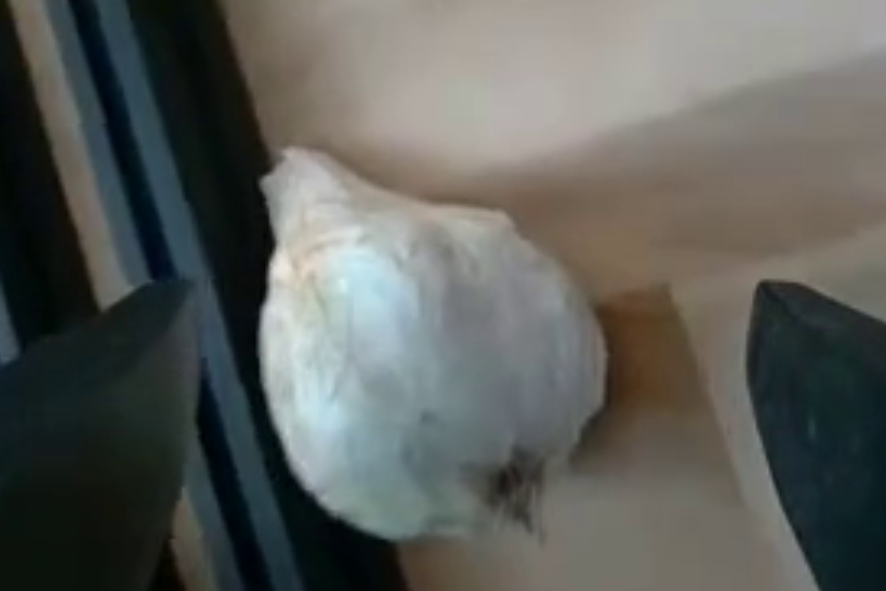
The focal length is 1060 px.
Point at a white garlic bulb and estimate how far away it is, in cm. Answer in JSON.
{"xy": [426, 329], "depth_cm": 11.6}
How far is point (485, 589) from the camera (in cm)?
15.6
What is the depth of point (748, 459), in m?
0.130
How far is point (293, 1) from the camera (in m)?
0.165
